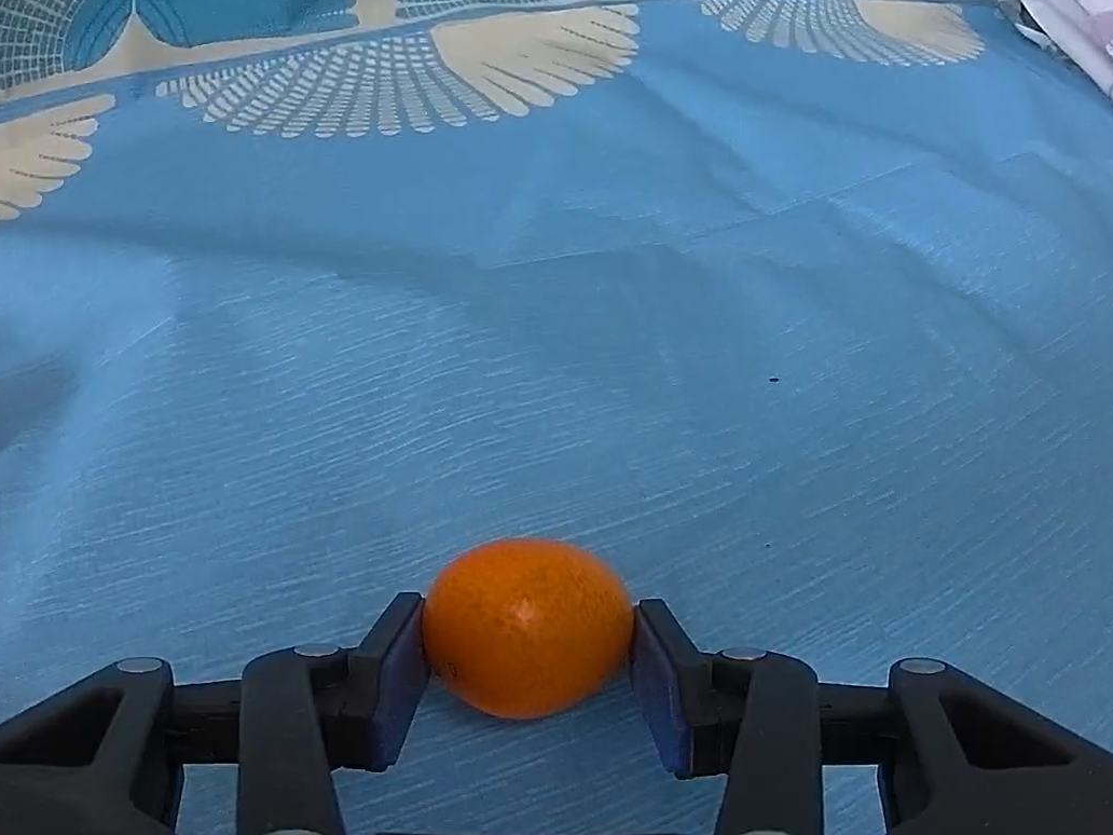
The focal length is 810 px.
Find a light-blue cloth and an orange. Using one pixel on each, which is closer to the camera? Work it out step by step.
Light-blue cloth: at (878, 364), depth ≈ 22.1 cm
Orange: at (525, 621), depth ≈ 12.4 cm
Compare the depths: 12.4 < 22.1
Closer to the camera: orange
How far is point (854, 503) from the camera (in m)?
0.185
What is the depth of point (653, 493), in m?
0.187
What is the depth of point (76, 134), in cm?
33.9
